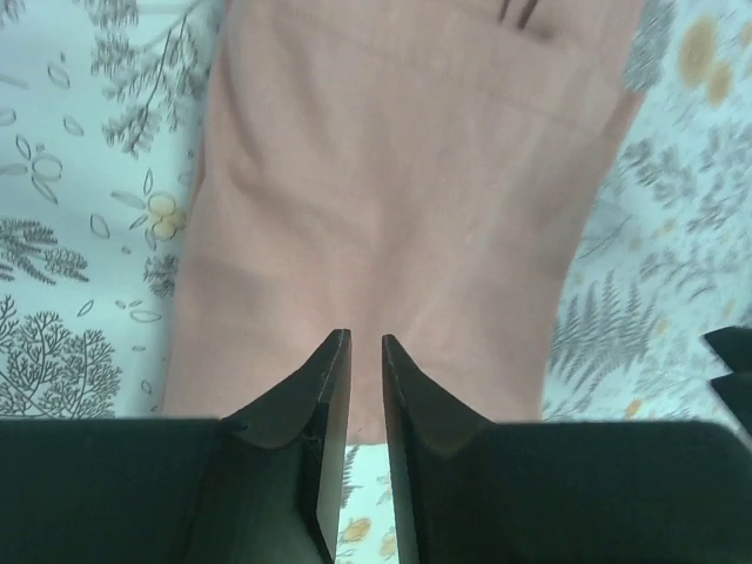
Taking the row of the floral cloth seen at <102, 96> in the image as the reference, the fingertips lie below it.
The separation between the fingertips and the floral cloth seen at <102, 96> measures 0.119m.
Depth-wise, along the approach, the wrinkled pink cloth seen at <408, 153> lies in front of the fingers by 0.104m.
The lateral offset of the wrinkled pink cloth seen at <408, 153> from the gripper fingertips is 0.020m right.
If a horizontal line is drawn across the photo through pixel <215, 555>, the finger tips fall above it.
